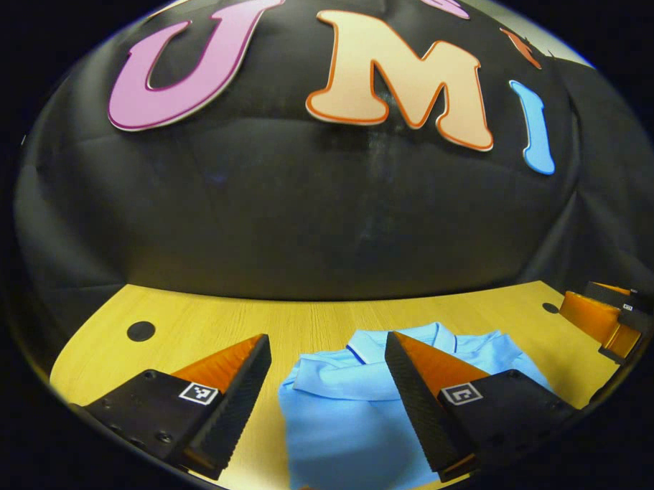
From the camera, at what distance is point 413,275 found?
1.224ft

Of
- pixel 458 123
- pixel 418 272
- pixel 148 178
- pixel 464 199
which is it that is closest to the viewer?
pixel 148 178

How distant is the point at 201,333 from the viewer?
0.26 m

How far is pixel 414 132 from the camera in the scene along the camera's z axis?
27.0 centimetres

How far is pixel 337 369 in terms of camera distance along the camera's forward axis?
0.22m

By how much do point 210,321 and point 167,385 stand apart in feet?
0.87

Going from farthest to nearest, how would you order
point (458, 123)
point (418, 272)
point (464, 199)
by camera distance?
point (418, 272) → point (464, 199) → point (458, 123)

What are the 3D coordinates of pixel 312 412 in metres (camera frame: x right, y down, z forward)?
(-0.015, 0.182, 0.163)

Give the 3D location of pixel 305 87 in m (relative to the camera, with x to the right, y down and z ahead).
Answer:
(-0.029, -0.228, 0.228)

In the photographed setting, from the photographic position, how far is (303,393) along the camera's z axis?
190 mm

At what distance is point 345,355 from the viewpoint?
248mm

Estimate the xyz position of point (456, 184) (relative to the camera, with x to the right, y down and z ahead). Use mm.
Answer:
(204, -110, 310)

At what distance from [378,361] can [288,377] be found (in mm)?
106

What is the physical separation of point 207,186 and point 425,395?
0.32 m

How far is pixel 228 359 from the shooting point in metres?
0.10

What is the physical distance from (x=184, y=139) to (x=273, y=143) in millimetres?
123

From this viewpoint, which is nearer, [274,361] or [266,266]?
[274,361]

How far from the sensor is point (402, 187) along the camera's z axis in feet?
0.99

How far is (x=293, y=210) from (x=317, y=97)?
175 millimetres

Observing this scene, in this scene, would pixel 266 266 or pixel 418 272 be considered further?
pixel 418 272

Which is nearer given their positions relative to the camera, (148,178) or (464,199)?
(148,178)

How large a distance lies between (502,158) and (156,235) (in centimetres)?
60.0

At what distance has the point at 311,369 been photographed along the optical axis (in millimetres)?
217
